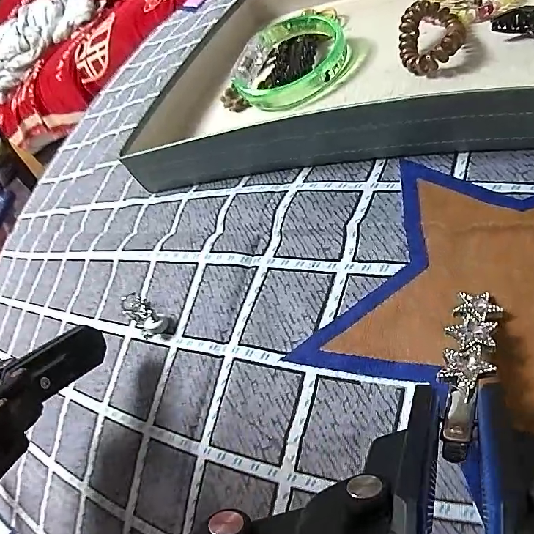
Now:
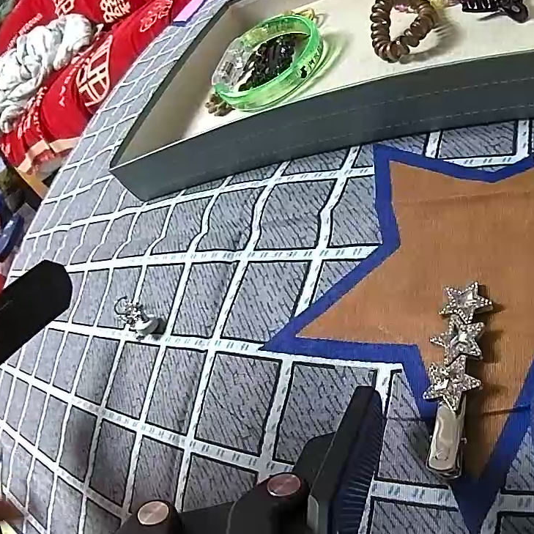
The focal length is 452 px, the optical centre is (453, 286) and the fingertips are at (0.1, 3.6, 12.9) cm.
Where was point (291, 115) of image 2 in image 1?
[317, 123]
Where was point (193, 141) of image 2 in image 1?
[212, 139]
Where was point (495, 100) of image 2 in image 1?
[526, 129]
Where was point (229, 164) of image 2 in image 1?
[247, 165]
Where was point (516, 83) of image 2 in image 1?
out of view
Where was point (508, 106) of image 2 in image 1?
out of view
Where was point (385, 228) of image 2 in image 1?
[414, 247]
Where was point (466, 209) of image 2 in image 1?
[496, 236]
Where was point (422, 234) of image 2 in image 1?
[450, 257]
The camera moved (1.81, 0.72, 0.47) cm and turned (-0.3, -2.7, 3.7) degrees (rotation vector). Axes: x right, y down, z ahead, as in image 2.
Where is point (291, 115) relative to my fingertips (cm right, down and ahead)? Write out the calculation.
Same point in image 1: (317, 123)
Lens distortion: too large to triangulate
Estimated depth ≈ 18.2 cm
Right of the camera ≈ -7.2 cm
Down from the camera ≈ -7.6 cm
Offset = (right, down, depth) − fingertips = (-7.2, -7.6, 18.2) − (0.1, 3.6, 12.9) = (-7.3, -11.2, 5.3) cm
Between the fingers? no
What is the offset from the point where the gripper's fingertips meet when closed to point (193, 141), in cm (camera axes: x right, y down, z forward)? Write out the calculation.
Same point in image 1: (212, 139)
Lens distortion: too large to triangulate
Estimated depth ≈ 19.4 cm
Right of the camera ≈ -13.3 cm
Down from the camera ≈ -7.4 cm
Offset = (right, down, depth) − fingertips = (-13.3, -7.4, 19.4) − (0.1, 3.6, 12.9) = (-13.4, -11.0, 6.5) cm
Between the fingers? no
